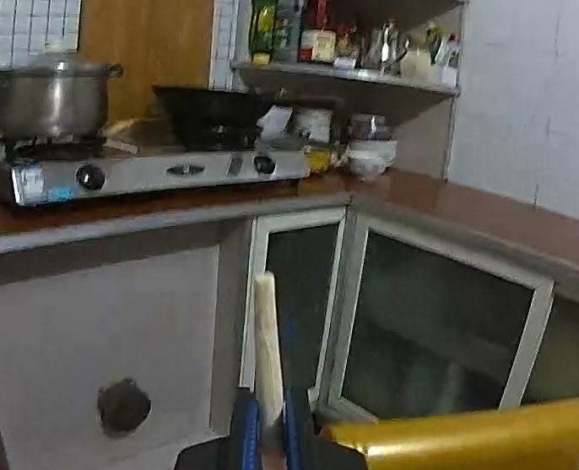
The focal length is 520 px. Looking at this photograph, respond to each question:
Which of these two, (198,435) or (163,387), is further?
(198,435)

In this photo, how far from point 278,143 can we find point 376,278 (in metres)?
0.472

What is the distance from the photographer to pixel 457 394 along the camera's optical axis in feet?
3.815

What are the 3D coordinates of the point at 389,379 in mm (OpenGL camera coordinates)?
(265, -375, -1318)

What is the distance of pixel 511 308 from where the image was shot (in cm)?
102.6

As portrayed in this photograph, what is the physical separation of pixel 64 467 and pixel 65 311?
1.226 ft

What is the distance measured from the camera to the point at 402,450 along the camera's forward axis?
0.460 feet

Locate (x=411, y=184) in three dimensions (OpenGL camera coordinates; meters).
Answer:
(0.363, 0.154, -1.524)

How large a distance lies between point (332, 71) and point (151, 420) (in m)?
1.110

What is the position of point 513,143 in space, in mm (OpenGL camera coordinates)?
(712, 301, -1539)

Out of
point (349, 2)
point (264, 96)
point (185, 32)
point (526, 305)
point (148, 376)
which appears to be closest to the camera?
point (526, 305)

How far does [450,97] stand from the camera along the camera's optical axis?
1675 mm

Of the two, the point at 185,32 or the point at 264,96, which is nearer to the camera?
the point at 264,96

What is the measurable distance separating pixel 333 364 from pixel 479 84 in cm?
100.8

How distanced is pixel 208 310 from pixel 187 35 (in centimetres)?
83.8

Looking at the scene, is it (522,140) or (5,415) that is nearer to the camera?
(5,415)

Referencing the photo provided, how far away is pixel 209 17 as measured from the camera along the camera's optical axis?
1.512 m

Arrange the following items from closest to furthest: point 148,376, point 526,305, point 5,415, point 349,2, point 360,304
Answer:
point 5,415
point 526,305
point 148,376
point 360,304
point 349,2

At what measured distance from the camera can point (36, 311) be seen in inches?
33.81

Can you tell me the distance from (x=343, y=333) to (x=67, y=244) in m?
0.778

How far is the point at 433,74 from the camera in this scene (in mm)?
1584

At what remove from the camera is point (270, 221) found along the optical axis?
3.745 feet

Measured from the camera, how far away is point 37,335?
872mm
